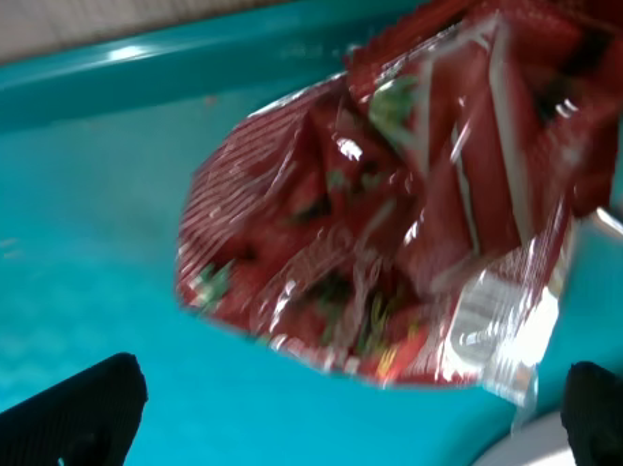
1. Relative to the gripper's current aim, how far over and up or down is the shiny red snack wrapper at pixel (390, 194)? Answer in a sentence.
Translate 0.8 centimetres right and 3.9 centimetres up.
2. Along the gripper's forward direction, how far do the fingertips have left to the shiny red snack wrapper at pixel (390, 194)? Tell me briefly.
1.0 centimetres in the pointing direction.
